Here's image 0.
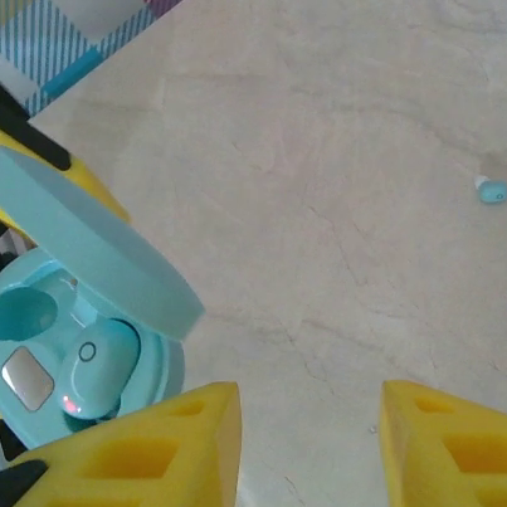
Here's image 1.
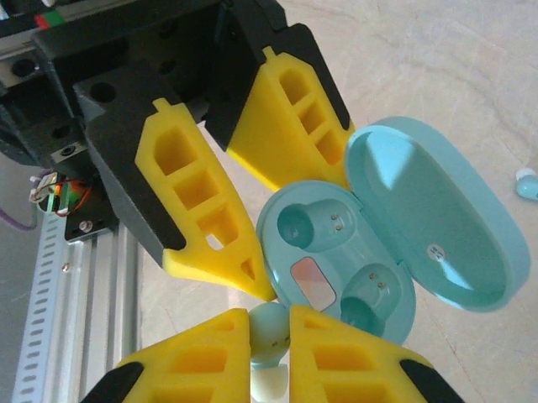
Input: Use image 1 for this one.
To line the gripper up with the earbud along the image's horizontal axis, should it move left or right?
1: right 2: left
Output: 1: right
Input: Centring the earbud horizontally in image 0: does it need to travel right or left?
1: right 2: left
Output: 1: right
